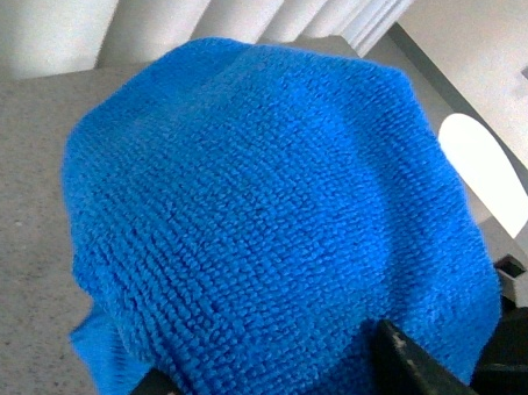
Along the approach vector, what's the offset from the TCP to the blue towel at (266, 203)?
1 centimeter
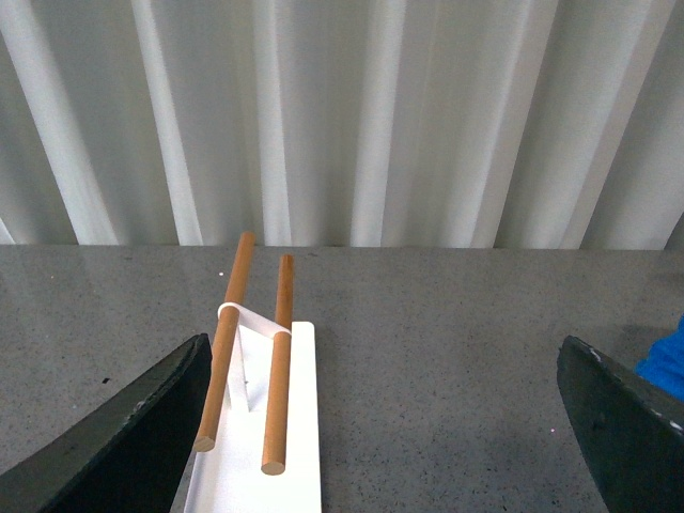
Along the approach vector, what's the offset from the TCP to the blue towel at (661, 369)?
19 centimeters
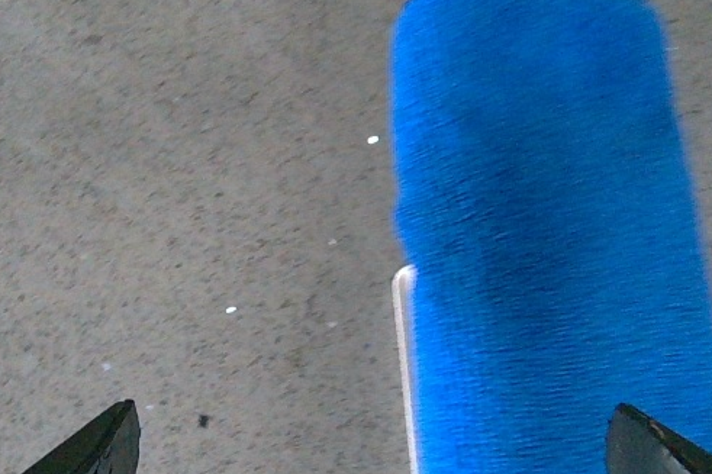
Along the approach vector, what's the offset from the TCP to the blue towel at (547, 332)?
7 centimeters
